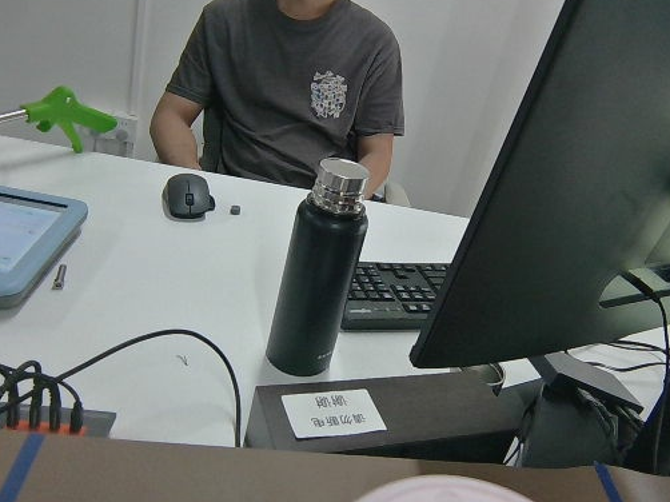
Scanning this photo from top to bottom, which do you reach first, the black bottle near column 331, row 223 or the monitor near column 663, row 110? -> the monitor
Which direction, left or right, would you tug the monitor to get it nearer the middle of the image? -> left
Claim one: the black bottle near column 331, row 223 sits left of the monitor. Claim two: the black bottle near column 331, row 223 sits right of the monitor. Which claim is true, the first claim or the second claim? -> the first claim
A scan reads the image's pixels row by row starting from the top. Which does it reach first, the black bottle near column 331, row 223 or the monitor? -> the monitor
